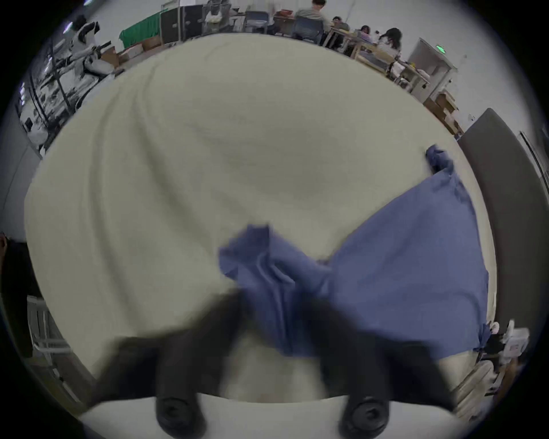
nearest pick (point <324, 87>, point <386, 101>) = point <324, 87>
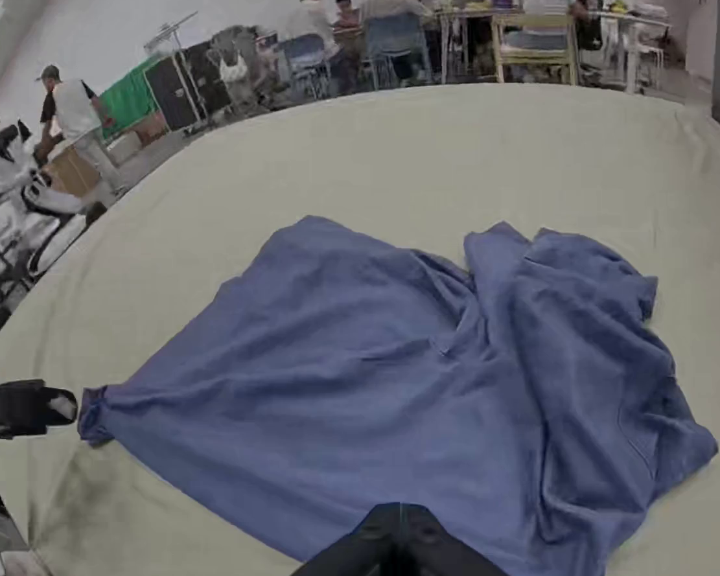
nearest pick (point <205, 98>, point <634, 380>) = point <634, 380>
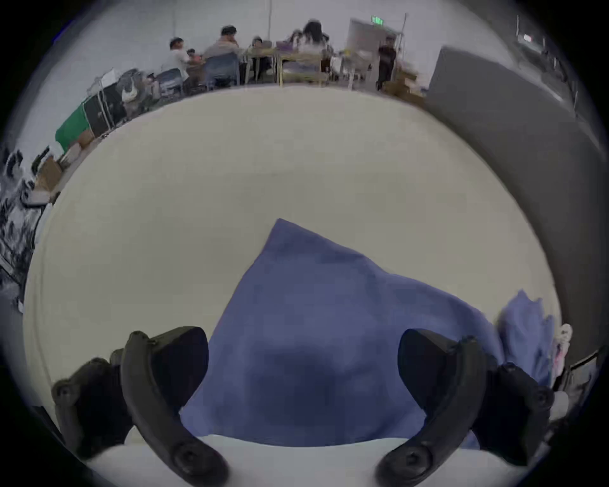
nearest pick (point <186, 279>, point <430, 162>) = point <186, 279>
